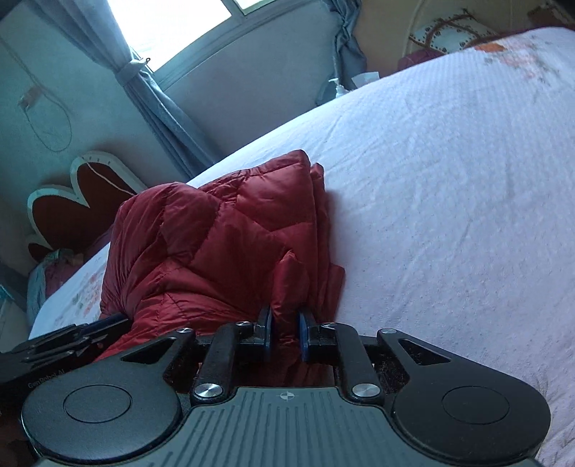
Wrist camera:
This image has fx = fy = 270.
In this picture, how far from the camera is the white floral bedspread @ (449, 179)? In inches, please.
5.9 in.
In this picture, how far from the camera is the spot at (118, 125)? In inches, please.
40.2 in.
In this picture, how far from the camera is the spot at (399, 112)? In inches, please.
8.6 in.
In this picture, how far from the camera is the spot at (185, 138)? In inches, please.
39.1 in.
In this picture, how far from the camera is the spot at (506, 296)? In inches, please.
3.7 in.
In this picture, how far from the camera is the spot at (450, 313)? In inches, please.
4.2 in.
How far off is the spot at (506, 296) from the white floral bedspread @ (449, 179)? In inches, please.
3.4 in.
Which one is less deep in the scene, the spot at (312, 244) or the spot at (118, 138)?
The spot at (312, 244).
